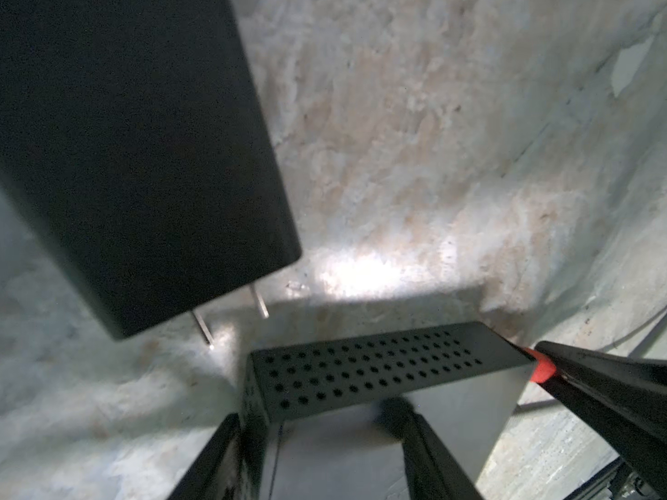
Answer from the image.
1. What's the depth to point (570, 244)?
14.4 centimeters
2. Length of the straight line joining point (561, 444) and point (629, 238)?
18.1 centimeters
3. Between point (629, 238) and point (420, 123), which is further from where the shot was taken?
point (629, 238)
4. Give me the direct distance from point (570, 244) to point (274, 414).
14.5 centimeters
